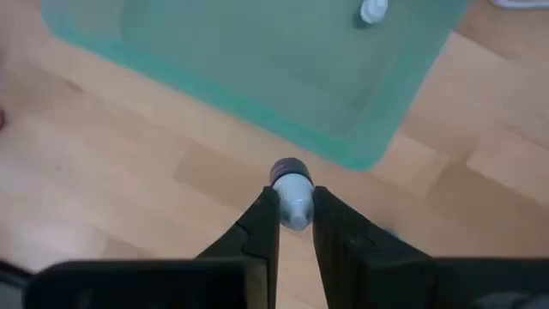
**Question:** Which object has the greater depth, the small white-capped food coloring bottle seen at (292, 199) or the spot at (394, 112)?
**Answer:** spot at (394, 112)

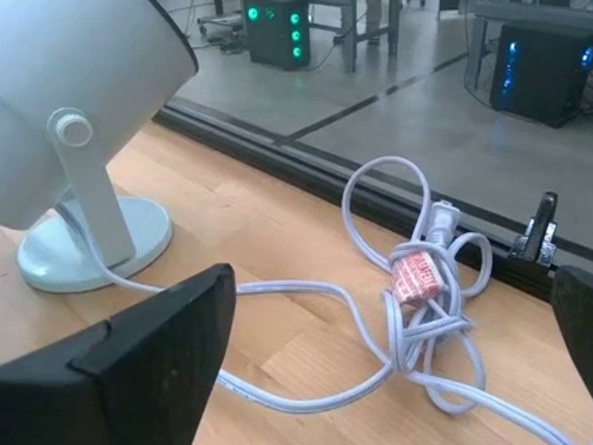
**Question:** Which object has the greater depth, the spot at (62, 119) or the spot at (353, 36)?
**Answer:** spot at (353, 36)

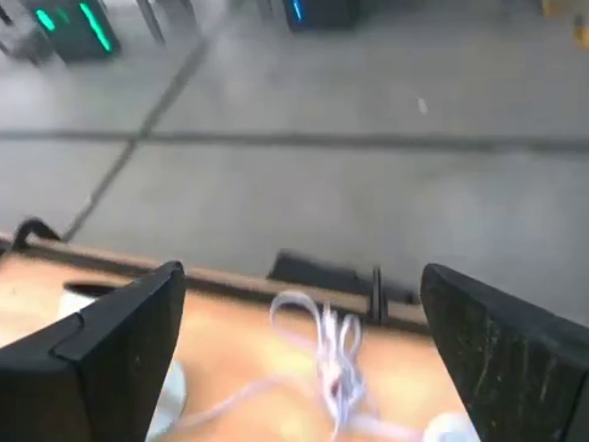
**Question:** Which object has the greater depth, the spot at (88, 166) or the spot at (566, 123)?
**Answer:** spot at (88, 166)

